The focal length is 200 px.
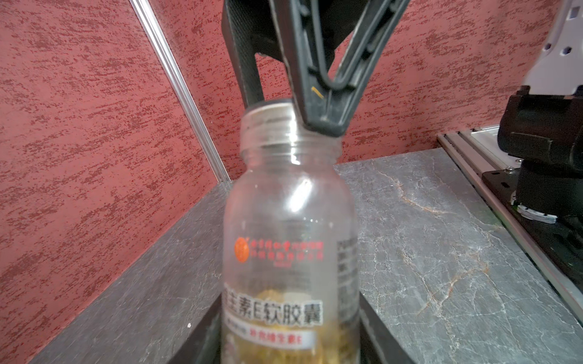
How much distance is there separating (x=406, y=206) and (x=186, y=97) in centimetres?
71.7

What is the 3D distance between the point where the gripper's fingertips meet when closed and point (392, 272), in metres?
0.235

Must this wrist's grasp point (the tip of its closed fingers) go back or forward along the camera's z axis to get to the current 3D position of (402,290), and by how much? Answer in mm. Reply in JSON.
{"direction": "forward", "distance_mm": 156}

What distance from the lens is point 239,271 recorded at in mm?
62

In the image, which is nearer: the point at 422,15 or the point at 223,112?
the point at 422,15

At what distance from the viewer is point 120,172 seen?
1.670 feet

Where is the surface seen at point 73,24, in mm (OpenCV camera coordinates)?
(-483, -328, 459)

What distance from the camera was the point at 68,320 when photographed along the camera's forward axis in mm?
402

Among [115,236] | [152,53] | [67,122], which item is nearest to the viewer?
[67,122]

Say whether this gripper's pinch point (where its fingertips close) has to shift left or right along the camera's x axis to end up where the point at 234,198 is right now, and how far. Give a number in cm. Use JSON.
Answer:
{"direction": "left", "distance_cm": 1.8}

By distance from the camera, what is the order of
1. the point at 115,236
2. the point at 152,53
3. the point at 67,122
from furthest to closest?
the point at 152,53
the point at 115,236
the point at 67,122

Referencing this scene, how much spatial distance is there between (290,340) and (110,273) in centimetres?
60.7

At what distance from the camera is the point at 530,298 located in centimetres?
20.5

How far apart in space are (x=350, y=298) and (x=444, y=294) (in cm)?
24.8

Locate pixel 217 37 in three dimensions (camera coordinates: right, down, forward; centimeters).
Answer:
(-20.8, -38.9, 59.4)

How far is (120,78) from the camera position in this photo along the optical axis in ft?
1.752

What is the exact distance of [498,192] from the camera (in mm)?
316

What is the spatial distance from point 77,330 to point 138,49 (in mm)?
646

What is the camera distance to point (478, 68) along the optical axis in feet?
1.513

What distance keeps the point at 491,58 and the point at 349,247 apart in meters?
0.632

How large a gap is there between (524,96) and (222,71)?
0.663 metres

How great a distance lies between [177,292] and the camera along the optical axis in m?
0.364

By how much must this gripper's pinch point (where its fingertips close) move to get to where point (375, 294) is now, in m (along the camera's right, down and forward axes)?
(0.108, 0.082, 0.161)

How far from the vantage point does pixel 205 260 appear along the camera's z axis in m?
0.415

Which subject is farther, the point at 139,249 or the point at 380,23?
the point at 139,249

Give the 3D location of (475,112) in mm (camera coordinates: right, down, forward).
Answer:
(457, -156, 501)

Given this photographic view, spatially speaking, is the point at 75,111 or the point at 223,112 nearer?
the point at 75,111
